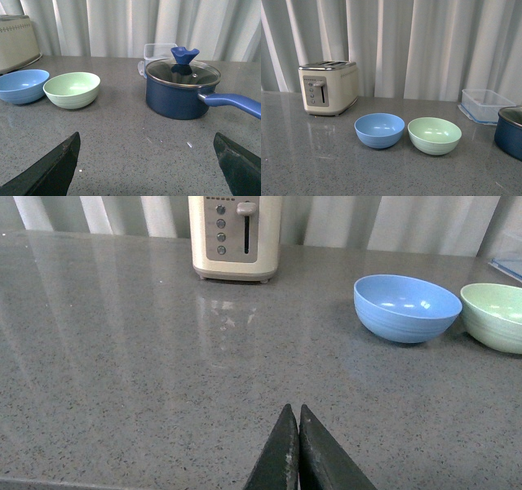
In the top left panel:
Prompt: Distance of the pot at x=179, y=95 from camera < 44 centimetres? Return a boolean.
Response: true

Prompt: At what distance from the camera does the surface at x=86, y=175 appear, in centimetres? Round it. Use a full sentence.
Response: The distance from the camera to the surface at x=86, y=175 is 25 centimetres.

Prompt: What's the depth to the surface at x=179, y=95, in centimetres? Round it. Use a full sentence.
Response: Relative to the camera, the surface at x=179, y=95 sits at a depth of 33 centimetres.

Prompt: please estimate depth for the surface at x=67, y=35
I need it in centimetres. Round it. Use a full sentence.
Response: In camera coordinates, the surface at x=67, y=35 has a depth of 73 centimetres.

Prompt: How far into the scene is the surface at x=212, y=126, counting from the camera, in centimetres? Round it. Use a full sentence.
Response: Looking through the camera, the surface at x=212, y=126 is about 34 centimetres away.

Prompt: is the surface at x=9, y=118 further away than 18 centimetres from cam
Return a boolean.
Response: true

